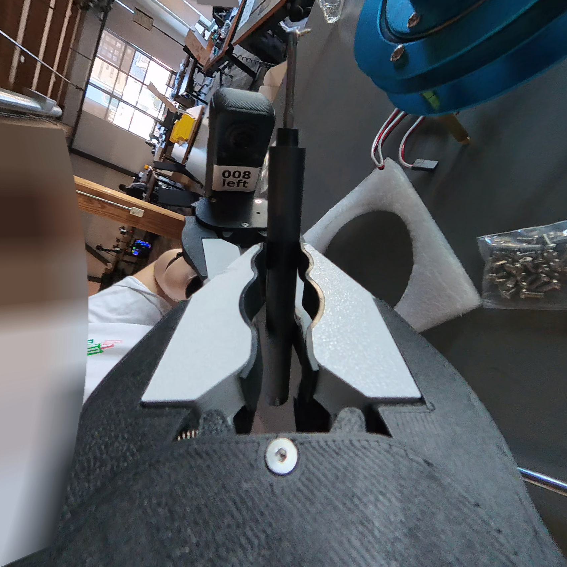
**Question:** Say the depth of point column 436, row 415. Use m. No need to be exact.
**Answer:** 0.06

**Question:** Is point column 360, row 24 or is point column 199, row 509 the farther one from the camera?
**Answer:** point column 360, row 24

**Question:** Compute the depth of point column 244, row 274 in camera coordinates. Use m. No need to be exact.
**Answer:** 0.11

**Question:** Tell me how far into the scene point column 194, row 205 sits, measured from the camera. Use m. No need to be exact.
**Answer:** 0.22

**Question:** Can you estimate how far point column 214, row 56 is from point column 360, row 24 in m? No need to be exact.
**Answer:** 4.33

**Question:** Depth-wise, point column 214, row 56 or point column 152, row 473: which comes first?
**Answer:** point column 152, row 473

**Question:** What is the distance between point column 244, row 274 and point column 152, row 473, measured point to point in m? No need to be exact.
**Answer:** 0.07

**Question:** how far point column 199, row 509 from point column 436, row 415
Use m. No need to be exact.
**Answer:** 0.05

